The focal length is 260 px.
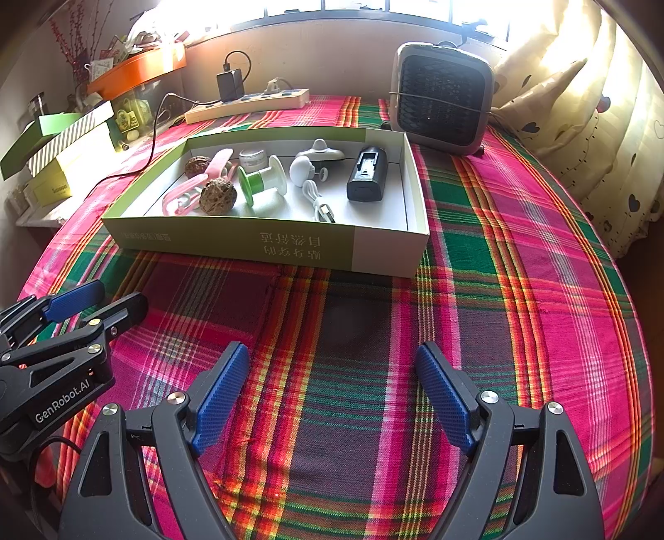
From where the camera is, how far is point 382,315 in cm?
13.3

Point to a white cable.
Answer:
(318, 200)

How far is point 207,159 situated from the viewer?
21.4 centimetres

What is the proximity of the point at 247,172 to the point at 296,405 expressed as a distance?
0.209 meters

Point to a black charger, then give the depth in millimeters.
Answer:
(367, 175), 178 millimeters

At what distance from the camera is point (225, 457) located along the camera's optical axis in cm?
8.8

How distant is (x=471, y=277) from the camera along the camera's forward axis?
0.480ft

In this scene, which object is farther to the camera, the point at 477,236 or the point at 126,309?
the point at 477,236

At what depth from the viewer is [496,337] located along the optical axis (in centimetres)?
12.1

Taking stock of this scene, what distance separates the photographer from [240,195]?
0.199 m

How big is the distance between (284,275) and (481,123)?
26.2cm

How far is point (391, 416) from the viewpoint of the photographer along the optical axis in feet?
0.332

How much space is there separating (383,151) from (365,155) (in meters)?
0.020

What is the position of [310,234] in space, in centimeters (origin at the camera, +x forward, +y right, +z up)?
(12.8, -1.0, 2.3)

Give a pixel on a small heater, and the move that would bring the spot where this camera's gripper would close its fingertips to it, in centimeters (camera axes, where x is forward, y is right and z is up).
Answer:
[442, 98], offset (7.6, 12.0, 23.1)

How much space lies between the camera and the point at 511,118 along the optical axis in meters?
0.340

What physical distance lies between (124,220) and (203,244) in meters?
0.072

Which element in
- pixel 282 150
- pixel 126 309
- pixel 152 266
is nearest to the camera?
pixel 126 309

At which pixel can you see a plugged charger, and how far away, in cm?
(230,85), 35.5 cm

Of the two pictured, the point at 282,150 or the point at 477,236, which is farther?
the point at 282,150

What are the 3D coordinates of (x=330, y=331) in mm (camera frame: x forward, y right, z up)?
(128, 0, -26)
